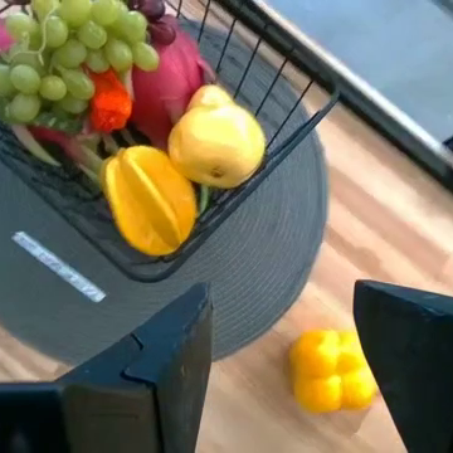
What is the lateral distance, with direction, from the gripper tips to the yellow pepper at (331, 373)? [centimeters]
6.0 cm to the right

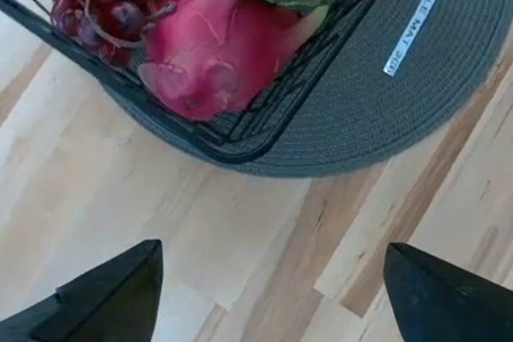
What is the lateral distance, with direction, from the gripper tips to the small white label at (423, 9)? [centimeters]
13.2 cm to the right

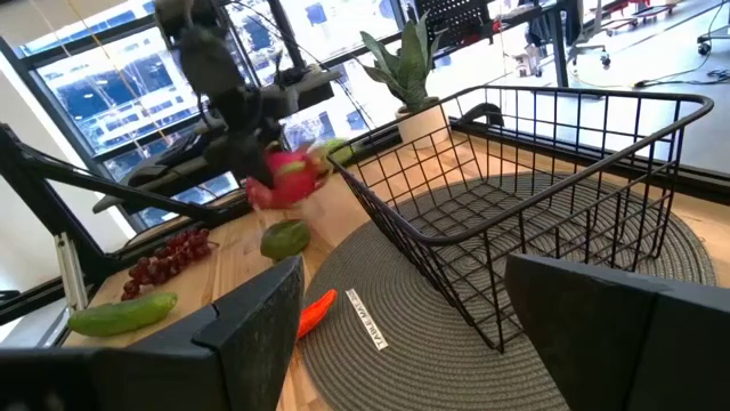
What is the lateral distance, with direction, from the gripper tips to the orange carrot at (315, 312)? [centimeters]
6.7 cm to the left

